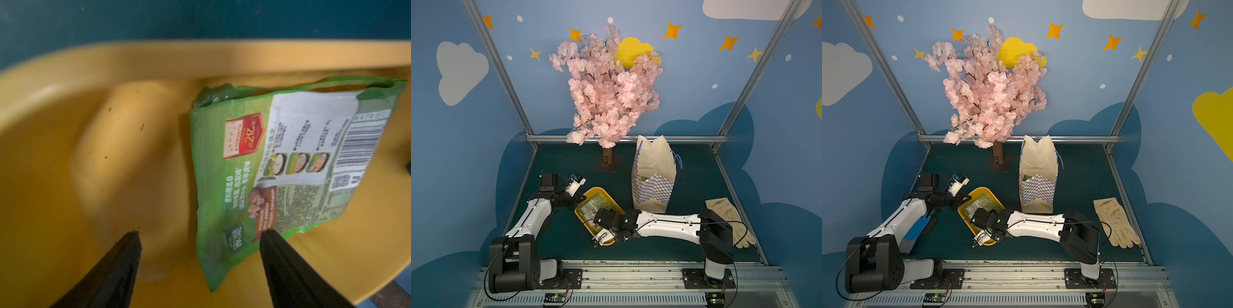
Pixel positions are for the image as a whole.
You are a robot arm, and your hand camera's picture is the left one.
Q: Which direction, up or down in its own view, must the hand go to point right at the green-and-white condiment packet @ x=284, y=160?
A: up
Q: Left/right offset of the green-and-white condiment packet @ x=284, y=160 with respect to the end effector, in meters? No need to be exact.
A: 0.06 m right
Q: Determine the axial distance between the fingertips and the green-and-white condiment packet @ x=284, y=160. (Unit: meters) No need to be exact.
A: 0.05 m
